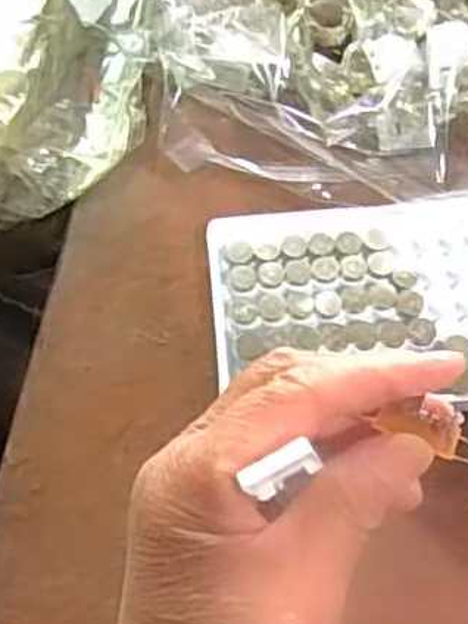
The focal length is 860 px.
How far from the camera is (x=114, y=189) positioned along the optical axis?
0.419 m

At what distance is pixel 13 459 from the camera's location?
35.2 cm

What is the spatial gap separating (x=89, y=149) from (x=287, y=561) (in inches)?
10.54

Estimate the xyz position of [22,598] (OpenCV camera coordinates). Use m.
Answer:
(-0.078, 0.105, 0.327)

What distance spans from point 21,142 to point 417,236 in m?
0.188

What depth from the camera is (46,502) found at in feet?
1.137

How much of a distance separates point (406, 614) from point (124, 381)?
0.482 ft

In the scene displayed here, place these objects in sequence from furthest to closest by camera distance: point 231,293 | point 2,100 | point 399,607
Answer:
point 2,100
point 231,293
point 399,607

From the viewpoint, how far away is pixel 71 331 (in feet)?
1.248

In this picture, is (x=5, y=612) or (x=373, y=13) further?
(x=373, y=13)

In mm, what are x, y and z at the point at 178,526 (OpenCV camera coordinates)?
(-13, 52, 211)

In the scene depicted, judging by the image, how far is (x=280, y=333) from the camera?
1.156 feet

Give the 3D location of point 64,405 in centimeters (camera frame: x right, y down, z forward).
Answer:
(-7.1, 3.9, 36.6)

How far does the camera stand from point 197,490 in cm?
21.2

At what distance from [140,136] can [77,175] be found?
3.8 centimetres

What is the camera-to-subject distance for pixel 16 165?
1.322ft

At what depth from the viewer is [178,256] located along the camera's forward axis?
400mm

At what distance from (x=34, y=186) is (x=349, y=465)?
0.244 m

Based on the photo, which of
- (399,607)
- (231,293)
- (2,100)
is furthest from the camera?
(2,100)

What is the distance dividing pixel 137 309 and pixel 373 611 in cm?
16.0

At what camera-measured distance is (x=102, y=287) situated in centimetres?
39.1

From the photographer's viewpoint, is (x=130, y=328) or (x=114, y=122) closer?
(x=130, y=328)

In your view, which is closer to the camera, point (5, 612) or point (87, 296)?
point (5, 612)
